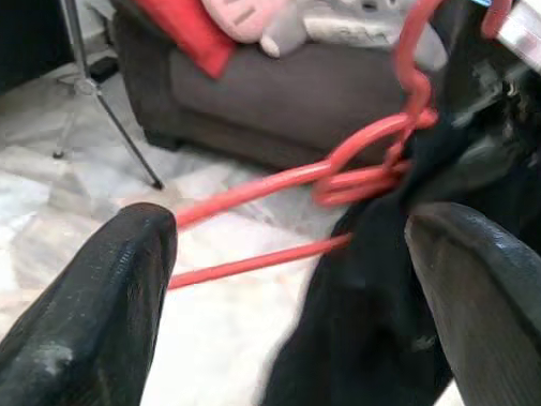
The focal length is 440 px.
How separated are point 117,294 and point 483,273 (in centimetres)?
5.9

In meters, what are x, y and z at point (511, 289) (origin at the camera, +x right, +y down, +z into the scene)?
(0.037, 0.013, 0.066)

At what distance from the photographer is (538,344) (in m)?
0.060

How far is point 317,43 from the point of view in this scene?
50.09 inches

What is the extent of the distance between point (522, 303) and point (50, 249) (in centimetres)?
127.3

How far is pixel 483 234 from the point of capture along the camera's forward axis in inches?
3.08

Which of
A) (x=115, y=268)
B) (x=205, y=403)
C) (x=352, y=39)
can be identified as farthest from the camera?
(x=352, y=39)

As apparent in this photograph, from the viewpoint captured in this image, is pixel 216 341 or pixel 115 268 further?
pixel 216 341

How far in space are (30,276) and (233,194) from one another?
1.058 meters

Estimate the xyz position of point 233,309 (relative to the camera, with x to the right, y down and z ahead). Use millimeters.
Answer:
(-92, 260, 1064)

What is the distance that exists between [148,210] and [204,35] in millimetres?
1209

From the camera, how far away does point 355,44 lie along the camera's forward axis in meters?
1.240

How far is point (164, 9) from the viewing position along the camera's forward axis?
1149mm

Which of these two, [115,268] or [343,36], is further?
[343,36]

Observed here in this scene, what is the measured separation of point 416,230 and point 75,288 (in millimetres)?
72

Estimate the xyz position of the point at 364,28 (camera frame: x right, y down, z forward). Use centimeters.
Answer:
(26.3, -48.9, 119.9)

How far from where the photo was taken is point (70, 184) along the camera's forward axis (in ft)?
4.515

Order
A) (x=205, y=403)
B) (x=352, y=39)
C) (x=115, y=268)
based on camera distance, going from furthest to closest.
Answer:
(x=352, y=39)
(x=205, y=403)
(x=115, y=268)

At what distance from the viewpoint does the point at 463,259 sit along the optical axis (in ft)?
0.257

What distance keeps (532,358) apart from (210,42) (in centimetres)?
126.0

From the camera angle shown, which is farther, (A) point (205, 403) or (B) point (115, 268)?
(A) point (205, 403)

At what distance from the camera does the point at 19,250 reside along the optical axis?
115.3 centimetres

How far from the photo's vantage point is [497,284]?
0.224 ft
